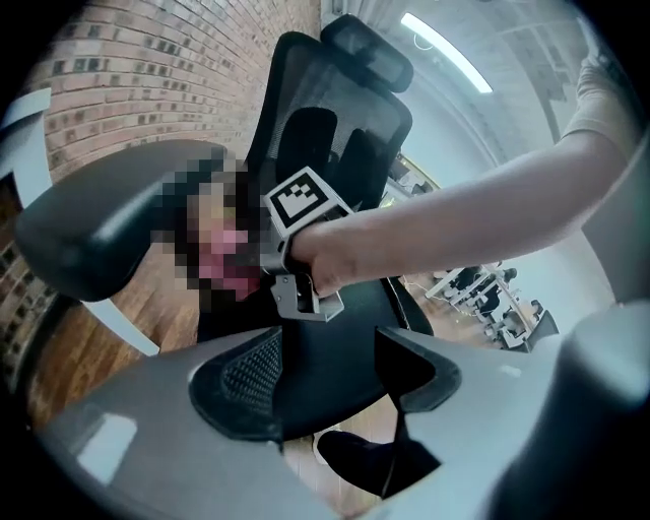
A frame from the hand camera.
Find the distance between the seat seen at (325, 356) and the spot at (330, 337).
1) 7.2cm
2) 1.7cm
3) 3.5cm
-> 3
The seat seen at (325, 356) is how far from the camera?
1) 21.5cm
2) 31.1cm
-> 1
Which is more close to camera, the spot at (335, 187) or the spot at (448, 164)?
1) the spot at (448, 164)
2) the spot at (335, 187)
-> 2
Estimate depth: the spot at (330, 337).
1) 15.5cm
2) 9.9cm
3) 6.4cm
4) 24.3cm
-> 4
